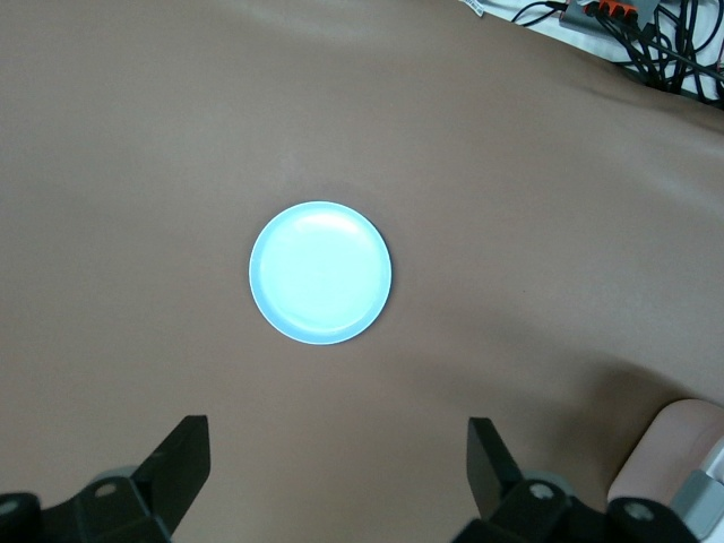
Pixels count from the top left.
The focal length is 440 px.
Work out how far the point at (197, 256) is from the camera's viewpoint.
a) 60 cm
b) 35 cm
a) 60 cm
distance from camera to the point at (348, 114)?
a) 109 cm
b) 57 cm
b) 57 cm
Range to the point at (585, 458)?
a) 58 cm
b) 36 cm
a) 58 cm
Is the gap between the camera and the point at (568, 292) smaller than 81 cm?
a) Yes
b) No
a) Yes
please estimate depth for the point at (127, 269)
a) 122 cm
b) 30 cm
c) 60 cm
c) 60 cm
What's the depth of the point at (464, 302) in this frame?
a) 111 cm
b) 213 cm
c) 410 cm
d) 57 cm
d) 57 cm
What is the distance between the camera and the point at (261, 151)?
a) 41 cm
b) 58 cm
b) 58 cm
